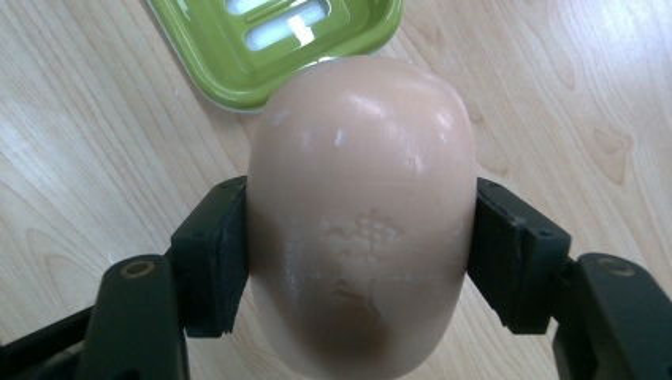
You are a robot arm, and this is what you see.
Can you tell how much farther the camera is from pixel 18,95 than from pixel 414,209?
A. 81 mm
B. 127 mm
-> A
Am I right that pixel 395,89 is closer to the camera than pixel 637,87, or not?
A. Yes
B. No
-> A
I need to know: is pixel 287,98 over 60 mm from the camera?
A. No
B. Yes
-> B
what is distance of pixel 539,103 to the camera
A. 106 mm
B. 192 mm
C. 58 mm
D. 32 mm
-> B
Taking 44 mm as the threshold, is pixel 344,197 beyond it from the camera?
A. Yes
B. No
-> A
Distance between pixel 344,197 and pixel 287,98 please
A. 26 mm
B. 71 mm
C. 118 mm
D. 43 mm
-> A
